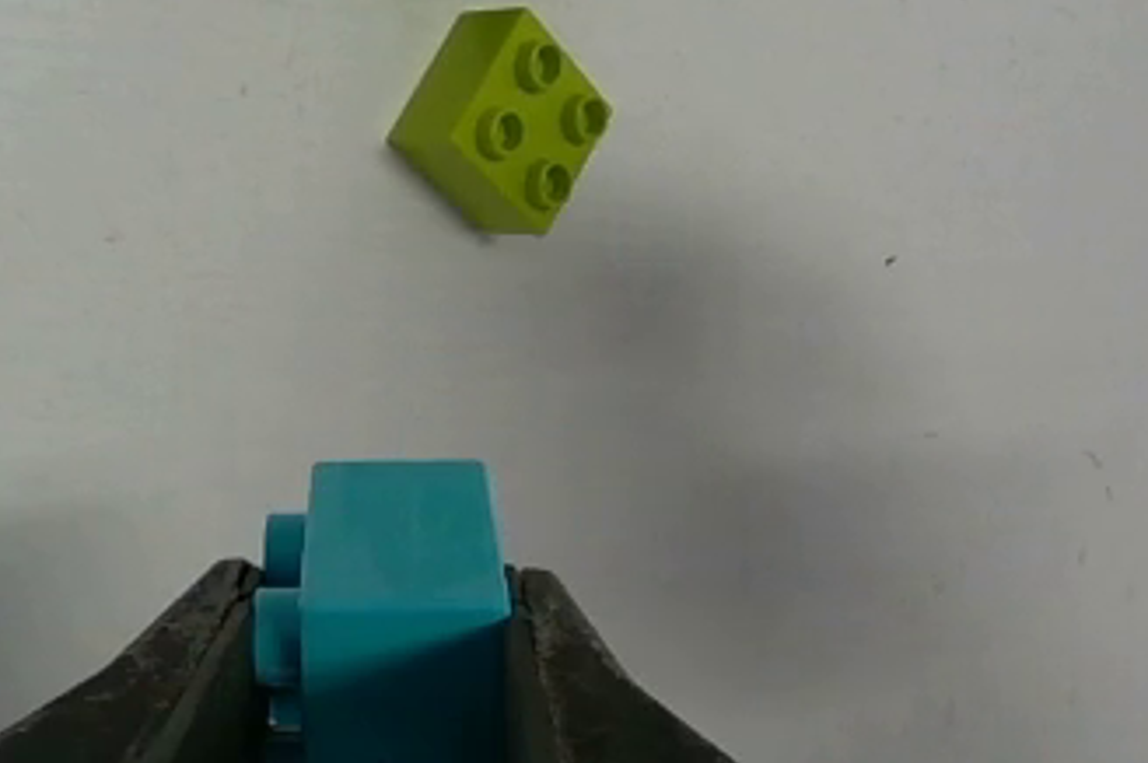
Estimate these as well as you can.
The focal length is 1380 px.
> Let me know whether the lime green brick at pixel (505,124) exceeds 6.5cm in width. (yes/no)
No.
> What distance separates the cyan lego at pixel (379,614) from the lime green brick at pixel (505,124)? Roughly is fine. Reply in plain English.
Estimated: 16cm.
